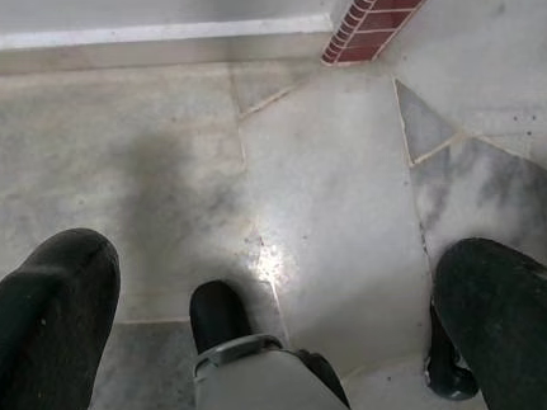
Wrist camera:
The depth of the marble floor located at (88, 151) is 639 mm.
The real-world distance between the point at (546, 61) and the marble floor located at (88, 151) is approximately 607 mm.
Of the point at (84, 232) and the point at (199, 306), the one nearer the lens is the point at (84, 232).
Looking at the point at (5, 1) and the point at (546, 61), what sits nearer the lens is the point at (5, 1).
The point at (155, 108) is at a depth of 650 mm.
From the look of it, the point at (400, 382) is 656 mm from the camera.
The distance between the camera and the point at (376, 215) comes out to 667 mm.
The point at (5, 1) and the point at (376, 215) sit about 476 mm from each other.
